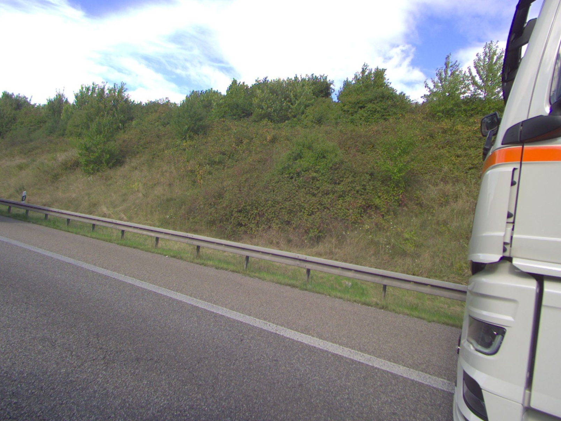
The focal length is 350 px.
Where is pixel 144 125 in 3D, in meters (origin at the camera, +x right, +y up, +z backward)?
(-13.77, 8.28, -35.27)

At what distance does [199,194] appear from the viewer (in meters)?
19.2

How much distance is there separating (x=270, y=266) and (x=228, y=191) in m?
5.76

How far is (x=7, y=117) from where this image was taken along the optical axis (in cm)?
5193

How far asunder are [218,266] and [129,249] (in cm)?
318

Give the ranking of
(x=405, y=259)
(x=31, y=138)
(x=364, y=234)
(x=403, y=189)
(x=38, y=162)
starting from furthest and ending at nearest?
1. (x=31, y=138)
2. (x=38, y=162)
3. (x=403, y=189)
4. (x=364, y=234)
5. (x=405, y=259)

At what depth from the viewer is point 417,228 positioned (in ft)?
41.5

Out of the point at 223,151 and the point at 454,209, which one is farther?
the point at 223,151

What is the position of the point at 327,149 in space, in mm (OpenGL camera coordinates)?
(2176, 2671, -15977)

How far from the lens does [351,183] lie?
1489 centimetres

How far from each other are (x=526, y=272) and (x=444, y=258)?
10036 mm

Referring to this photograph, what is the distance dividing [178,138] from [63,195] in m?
10.0

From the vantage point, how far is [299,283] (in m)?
8.83

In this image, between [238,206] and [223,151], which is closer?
[238,206]

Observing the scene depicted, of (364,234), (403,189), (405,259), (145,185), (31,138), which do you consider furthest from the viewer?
(31,138)

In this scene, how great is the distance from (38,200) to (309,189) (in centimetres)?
1977

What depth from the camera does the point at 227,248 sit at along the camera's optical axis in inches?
393

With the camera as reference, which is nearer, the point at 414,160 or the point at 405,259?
the point at 405,259

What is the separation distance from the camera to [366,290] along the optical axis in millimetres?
10097

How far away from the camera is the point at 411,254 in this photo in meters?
11.3

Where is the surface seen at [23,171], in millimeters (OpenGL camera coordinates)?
(-24393, 3585, -33071)

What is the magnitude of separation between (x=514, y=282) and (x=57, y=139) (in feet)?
170

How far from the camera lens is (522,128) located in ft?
6.21
